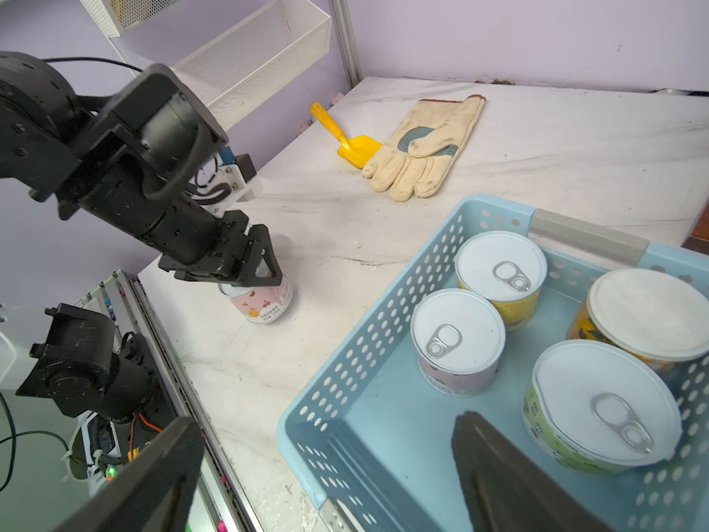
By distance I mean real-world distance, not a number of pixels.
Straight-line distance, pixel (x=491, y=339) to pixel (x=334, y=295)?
20 cm
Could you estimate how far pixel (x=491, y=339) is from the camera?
26 cm
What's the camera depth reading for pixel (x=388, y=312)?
30 cm
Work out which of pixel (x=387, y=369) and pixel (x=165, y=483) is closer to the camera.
pixel (x=165, y=483)
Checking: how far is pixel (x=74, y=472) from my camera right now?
34 cm
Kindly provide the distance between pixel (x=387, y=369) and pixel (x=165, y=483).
27 cm
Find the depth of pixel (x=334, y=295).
40 cm
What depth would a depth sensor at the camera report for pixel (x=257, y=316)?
38 cm
